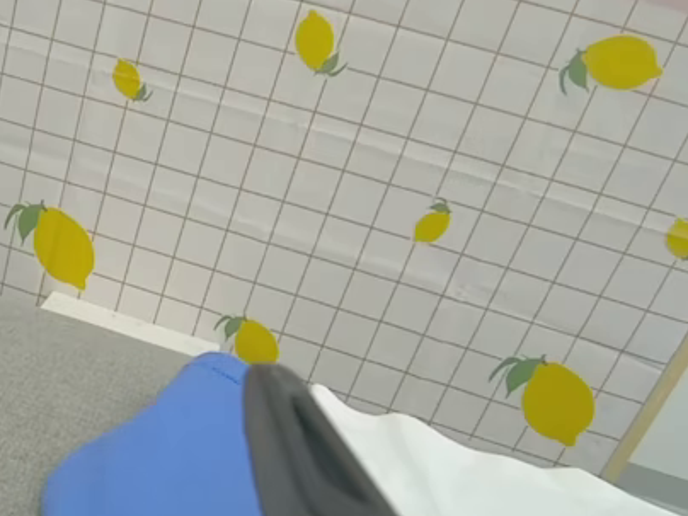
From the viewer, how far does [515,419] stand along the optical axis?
1.075 m

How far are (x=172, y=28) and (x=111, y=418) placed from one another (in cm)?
61.3

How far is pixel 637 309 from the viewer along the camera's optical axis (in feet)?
3.399

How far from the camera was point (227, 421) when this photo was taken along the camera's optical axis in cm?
39.2

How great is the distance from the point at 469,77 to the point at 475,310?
0.255m

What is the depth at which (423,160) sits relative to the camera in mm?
972

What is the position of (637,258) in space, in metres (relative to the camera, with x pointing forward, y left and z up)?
(1.017, -0.290, -0.003)

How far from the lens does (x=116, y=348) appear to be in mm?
475

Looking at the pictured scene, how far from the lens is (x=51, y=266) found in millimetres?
990

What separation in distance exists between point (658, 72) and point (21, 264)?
69.8 cm

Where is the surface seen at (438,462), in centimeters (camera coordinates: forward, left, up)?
(46.8, -4.7, -10.7)

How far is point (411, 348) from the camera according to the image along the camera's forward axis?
41.00 inches

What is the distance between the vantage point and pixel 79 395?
15.93 inches

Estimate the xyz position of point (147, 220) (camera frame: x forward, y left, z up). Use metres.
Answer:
(0.977, 0.224, 0.049)

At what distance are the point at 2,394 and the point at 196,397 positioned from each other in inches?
3.76

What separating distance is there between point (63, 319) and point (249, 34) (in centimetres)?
50.6

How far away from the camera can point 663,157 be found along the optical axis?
98.6 centimetres

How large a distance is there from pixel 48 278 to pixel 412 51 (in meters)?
0.478
